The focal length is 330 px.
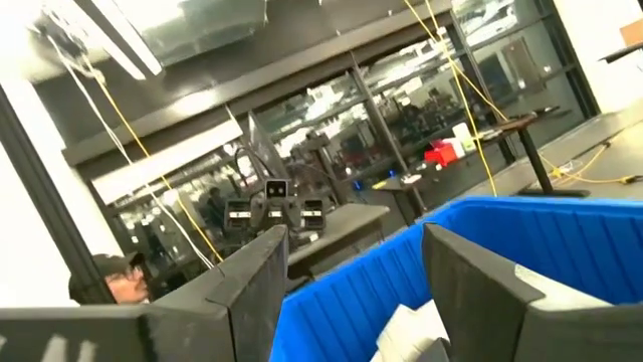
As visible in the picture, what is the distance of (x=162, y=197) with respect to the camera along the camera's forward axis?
355.5cm

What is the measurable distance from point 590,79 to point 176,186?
219.69 inches

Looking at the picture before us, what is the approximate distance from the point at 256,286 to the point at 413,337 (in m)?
0.457

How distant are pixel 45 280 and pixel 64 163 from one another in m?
1.286

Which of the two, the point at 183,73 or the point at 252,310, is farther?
the point at 183,73

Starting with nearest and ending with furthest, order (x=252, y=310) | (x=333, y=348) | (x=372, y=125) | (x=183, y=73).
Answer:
(x=252, y=310), (x=333, y=348), (x=183, y=73), (x=372, y=125)

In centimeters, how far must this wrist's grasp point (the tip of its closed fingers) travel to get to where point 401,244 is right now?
51.9

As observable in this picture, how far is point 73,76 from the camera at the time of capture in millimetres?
3103

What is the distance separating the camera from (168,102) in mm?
3432

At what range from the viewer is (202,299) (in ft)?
0.196

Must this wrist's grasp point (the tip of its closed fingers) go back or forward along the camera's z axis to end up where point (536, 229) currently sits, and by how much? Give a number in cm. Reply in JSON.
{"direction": "forward", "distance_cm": 36.7}

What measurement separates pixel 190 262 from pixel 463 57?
4.265 m

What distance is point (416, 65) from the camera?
4184 millimetres

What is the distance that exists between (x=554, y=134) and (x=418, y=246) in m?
4.873

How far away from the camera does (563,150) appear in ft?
12.532

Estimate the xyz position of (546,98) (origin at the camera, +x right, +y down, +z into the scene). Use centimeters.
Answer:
(310.2, -118.1, 462.2)

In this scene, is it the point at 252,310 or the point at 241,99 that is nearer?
the point at 252,310

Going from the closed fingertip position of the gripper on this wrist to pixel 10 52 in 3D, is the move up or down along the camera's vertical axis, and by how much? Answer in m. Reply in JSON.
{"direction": "up", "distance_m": 1.071}

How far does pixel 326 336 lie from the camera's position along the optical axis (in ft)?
1.855

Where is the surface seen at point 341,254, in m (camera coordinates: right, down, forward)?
(0.044, 0.252, 1.118)

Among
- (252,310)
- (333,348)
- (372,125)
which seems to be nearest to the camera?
(252,310)

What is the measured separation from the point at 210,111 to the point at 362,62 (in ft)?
6.197

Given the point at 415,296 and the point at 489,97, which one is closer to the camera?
the point at 415,296

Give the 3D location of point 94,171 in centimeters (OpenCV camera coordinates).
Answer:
(-242.6, -10.0, 337.4)

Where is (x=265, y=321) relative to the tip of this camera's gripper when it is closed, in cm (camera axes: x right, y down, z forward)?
(-2.6, 1.6, -2.9)

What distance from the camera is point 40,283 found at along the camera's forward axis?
242.1cm

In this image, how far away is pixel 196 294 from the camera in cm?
6.1
